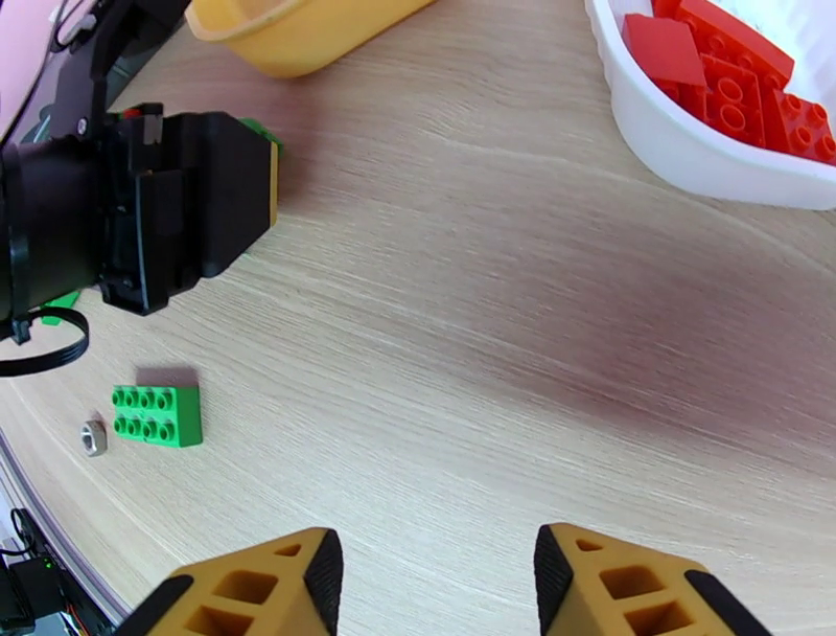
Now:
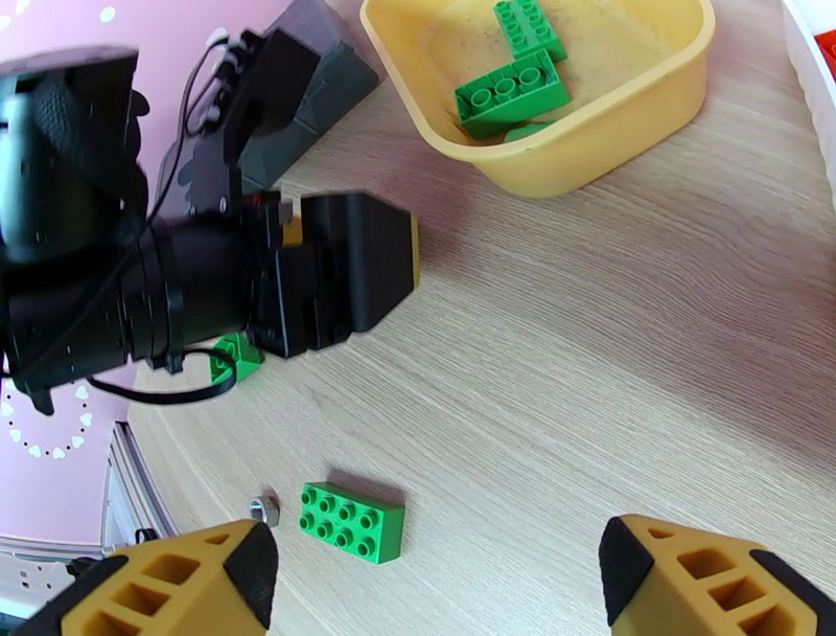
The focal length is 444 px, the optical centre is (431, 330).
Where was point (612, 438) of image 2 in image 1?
[371, 266]
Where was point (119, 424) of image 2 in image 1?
out of view
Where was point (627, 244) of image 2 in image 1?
[376, 96]
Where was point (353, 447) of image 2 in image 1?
[152, 340]
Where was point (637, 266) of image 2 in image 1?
[385, 111]
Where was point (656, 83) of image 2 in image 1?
out of view
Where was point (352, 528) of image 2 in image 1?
[155, 416]
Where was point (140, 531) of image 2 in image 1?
[14, 512]
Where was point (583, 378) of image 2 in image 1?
[338, 216]
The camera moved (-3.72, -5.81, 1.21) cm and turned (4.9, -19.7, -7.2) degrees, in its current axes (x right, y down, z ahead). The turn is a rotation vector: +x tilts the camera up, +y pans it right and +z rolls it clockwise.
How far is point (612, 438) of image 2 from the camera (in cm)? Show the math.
Same point in image 1: (371, 266)
Lens distortion: too large to triangulate
Estimated depth: about 17.8 cm
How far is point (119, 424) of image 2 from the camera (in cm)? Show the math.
Same point in image 1: out of view, so can't triangulate
Estimated depth: about 53.6 cm
